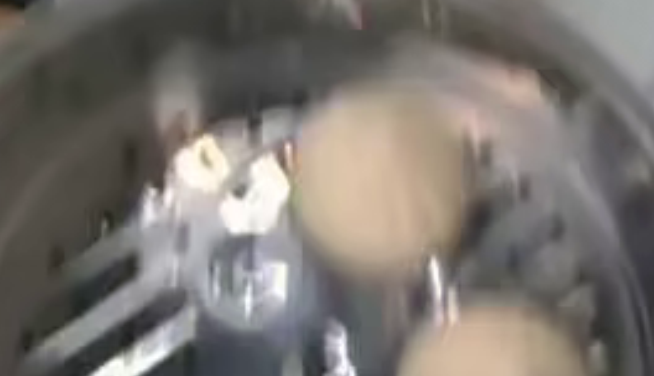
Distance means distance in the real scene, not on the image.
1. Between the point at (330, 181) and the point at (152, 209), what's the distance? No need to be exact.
~91 mm
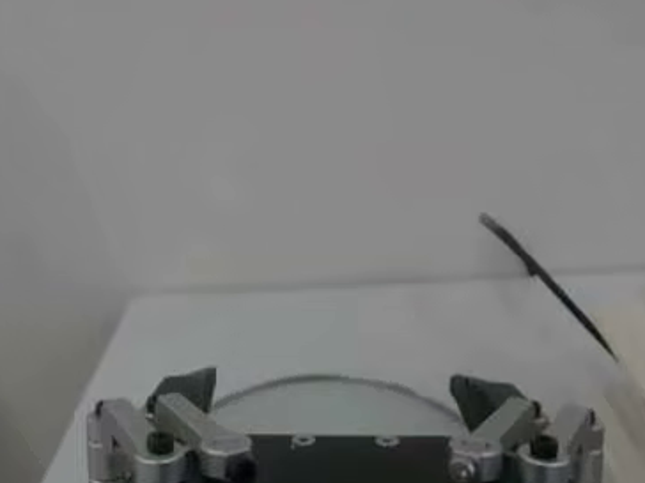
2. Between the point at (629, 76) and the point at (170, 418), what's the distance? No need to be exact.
~557 mm
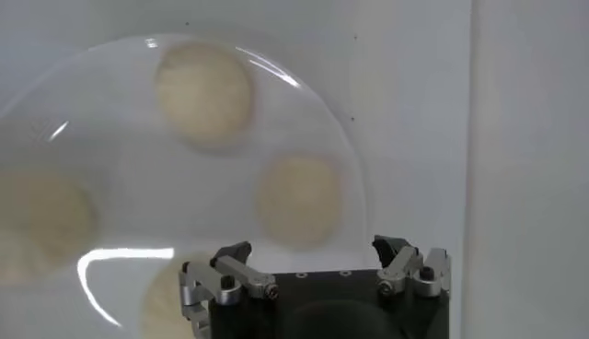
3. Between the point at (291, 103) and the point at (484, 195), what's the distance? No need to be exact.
~257 mm
